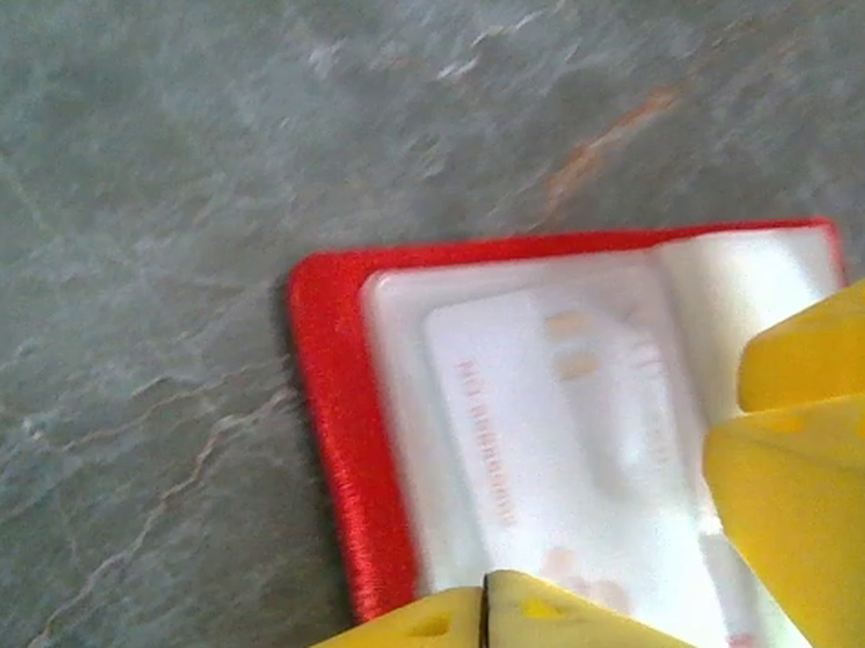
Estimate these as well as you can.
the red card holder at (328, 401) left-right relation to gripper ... left
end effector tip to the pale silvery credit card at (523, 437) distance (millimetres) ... 31
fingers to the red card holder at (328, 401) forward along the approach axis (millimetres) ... 22
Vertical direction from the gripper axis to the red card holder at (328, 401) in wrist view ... up
